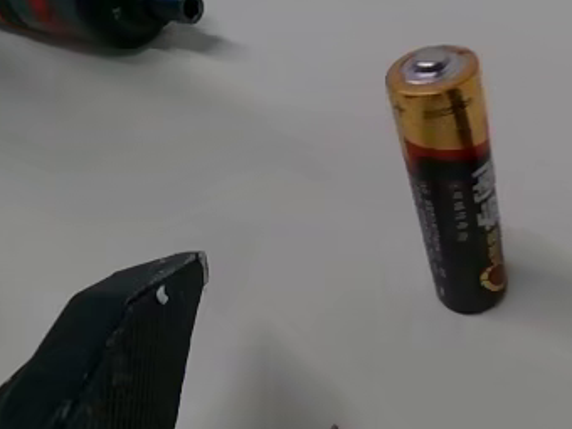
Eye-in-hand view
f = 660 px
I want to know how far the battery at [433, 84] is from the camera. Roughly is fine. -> approx. 9 cm
